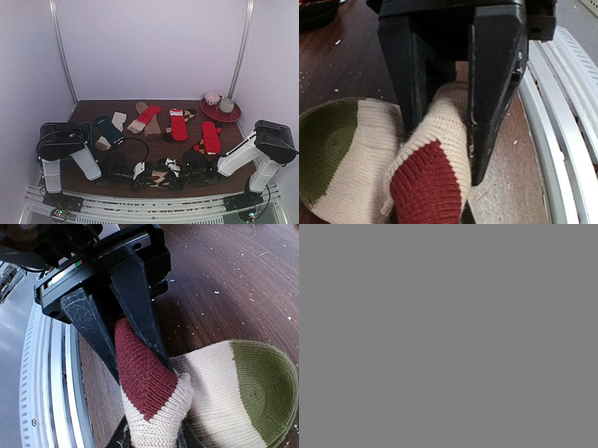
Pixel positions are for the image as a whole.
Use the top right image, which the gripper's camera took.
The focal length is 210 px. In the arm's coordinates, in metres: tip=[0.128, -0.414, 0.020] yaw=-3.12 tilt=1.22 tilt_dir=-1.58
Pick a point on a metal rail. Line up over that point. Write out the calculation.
Metal rail: pixel (574, 147)
Spot straight below the gripper: (430, 205)
Error right in the image: about 0.117 m
Error up in the image: about 0.042 m
Image right, in the arm's axes = (cos(yaw), sin(yaw)) = (cos(-3.12), sin(-3.12)) = (-1.000, -0.022)
Image up, in the arm's axes = (-sin(yaw), cos(yaw)) = (0.022, -1.000)
Move = error right * image right + error up * image up = 0.117 * (-1.000, -0.022) + 0.042 * (0.022, -1.000) = (-0.116, -0.045) m
New position = tip + move = (0.128, -0.414) + (-0.116, -0.045) = (0.012, -0.459) m
Distance to move = sqrt((-0.116)^2 + (-0.045)^2) = 0.124 m
Lined up already (within 0.02 m)? 0.124 >= 0.02, so no
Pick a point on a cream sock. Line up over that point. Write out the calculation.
Cream sock: pixel (352, 174)
Spot straight below the gripper: (430, 205)
Error right in the image: about -0.042 m
Error up in the image: about 0.017 m
Image right, in the arm's axes = (cos(yaw), sin(yaw)) = (cos(-3.12), sin(-3.12)) = (-1.000, -0.022)
Image up, in the arm's axes = (-sin(yaw), cos(yaw)) = (0.022, -1.000)
Move = error right * image right + error up * image up = -0.042 * (-1.000, -0.022) + 0.017 * (0.022, -1.000) = (0.042, -0.016) m
New position = tip + move = (0.128, -0.414) + (0.042, -0.016) = (0.170, -0.430) m
Distance to move = sqrt(0.042^2 + (-0.016)^2) = 0.045 m
Lined up already (within 0.02 m)? 0.045 >= 0.02, so no
